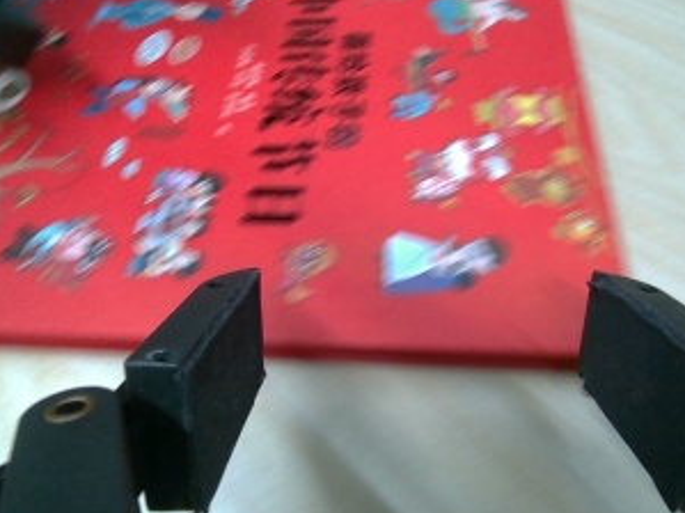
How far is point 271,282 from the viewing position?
0.411 ft

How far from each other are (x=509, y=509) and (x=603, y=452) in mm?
25

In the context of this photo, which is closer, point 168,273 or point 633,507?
point 633,507

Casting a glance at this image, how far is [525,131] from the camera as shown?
0.142m

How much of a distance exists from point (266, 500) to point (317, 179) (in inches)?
3.23

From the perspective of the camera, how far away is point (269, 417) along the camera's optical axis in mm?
118

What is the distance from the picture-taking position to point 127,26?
0.621 ft

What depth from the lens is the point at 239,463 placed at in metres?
0.114

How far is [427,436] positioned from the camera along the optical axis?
4.43 inches

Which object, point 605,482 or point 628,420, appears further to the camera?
point 605,482

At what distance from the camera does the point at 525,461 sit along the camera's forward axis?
0.107m

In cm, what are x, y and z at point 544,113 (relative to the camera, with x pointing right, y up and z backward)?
(6.0, 4.3, -14.6)

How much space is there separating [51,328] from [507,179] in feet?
0.403

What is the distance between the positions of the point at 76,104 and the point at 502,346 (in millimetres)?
154

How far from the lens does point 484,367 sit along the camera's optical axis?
11.9 cm

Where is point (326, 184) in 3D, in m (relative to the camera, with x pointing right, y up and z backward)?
(-0.004, 0.020, -0.140)

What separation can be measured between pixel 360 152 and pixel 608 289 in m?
0.083

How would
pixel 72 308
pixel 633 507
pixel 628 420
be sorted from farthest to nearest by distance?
pixel 72 308 > pixel 633 507 > pixel 628 420

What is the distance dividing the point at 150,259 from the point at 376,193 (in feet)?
0.204

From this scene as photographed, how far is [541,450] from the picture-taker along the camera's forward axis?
0.108 metres

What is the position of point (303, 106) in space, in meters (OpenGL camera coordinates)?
(-0.012, 0.047, -0.157)

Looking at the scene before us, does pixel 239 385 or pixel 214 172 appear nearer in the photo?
pixel 239 385

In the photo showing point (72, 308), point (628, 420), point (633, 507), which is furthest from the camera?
point (72, 308)
